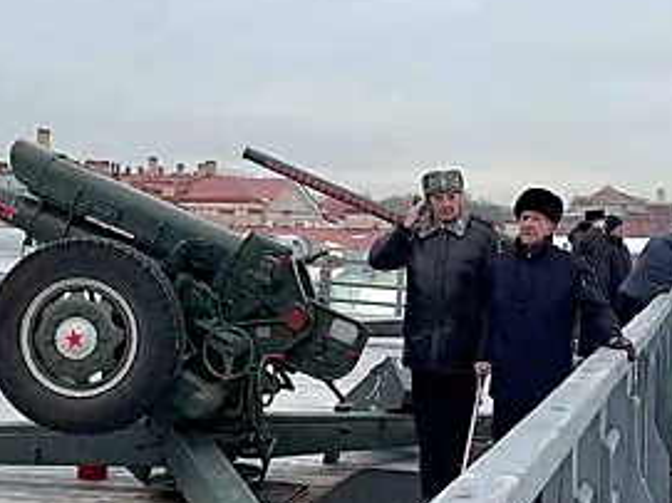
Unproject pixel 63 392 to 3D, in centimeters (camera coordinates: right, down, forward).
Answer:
(-122, 63, 655)

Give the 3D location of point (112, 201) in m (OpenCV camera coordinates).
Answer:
(-1.05, -0.23, 6.91)

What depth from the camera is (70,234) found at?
7.01 meters

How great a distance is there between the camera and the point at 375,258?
582 centimetres

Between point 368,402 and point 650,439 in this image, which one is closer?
point 650,439

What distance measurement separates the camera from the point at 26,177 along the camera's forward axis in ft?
23.2

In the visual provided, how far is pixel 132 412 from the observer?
649cm

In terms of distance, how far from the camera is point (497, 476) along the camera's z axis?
2135 millimetres

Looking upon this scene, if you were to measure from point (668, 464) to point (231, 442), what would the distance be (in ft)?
6.49

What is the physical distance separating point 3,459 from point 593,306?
3306 mm

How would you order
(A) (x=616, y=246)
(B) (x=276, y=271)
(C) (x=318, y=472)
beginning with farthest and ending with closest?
(A) (x=616, y=246)
(C) (x=318, y=472)
(B) (x=276, y=271)

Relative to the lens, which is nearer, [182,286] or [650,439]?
[650,439]

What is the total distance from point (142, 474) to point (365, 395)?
169cm

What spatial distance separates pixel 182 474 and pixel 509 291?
77.2 inches

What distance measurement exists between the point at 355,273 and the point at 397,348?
153 inches

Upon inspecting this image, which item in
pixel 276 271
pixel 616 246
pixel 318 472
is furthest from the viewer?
pixel 616 246

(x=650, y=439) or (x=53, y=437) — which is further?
(x=53, y=437)

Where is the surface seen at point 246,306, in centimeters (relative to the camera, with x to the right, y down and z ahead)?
(-41, 25, 667)

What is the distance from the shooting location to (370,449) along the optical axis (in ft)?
25.3

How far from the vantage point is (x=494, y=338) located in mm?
5294

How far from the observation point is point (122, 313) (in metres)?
6.47

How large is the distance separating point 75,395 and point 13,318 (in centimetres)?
44

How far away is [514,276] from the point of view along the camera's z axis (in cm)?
522
